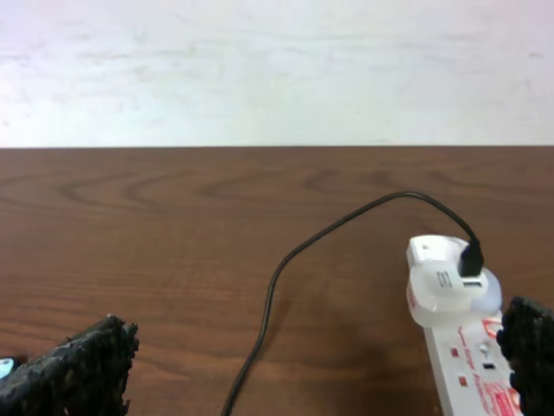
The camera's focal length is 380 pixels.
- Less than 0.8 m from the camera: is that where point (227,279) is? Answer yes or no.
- Yes.
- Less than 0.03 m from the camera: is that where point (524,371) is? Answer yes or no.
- No.
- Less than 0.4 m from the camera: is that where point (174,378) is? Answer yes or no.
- Yes.
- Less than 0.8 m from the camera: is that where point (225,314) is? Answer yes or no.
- Yes.
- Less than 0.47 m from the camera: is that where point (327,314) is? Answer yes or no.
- Yes.
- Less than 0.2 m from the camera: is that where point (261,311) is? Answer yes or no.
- No.
